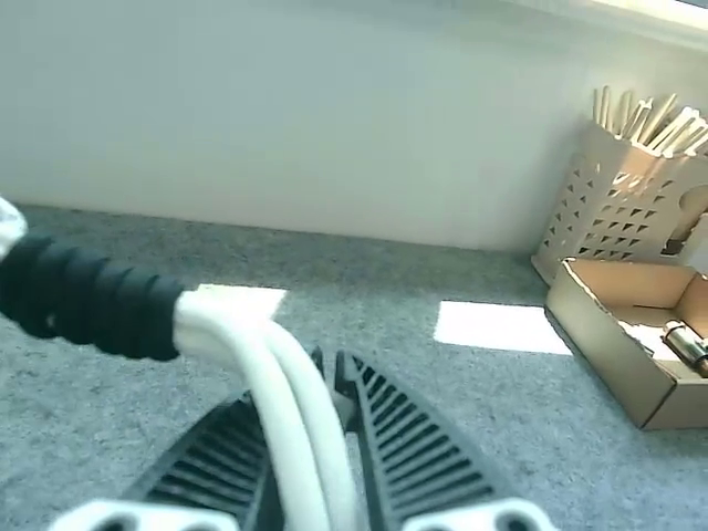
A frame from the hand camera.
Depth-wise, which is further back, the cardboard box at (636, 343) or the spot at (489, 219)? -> The spot at (489, 219) sits farther back.
